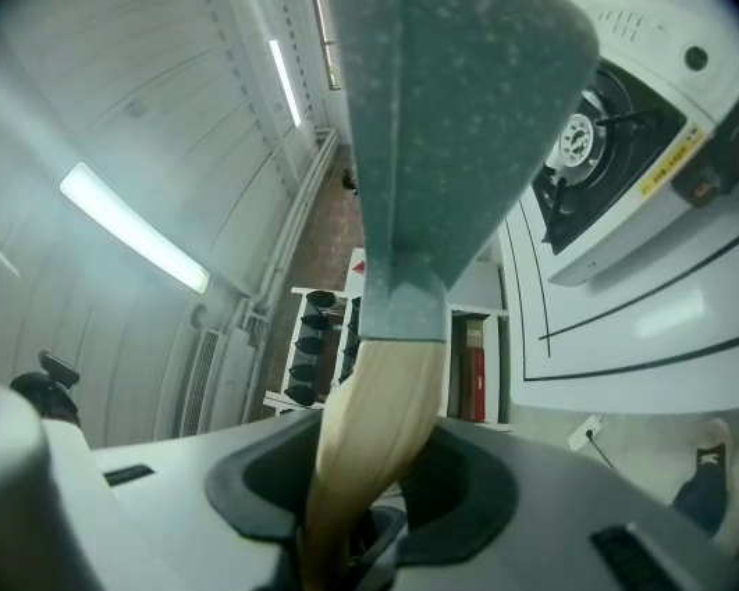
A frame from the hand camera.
camera to pixel x=489, y=363 distance pls
I need it in centimetres.
158cm

Please tell me whether pixel x=178, y=337 or pixel x=274, y=181 is farther from the camera.
pixel x=274, y=181

Distance of pixel x=322, y=255 from the lens, in centimetres?
281cm

Range to pixel x=337, y=252, in centimetres?
281cm

What's the straight distance from pixel x=322, y=255 over to pixel x=281, y=131, in centimetres?
200cm

Pixel x=281, y=131 or pixel x=272, y=125, farther from camera?
pixel x=281, y=131

How far is pixel x=489, y=363 from pixel x=272, y=125, in centimetres?
355cm

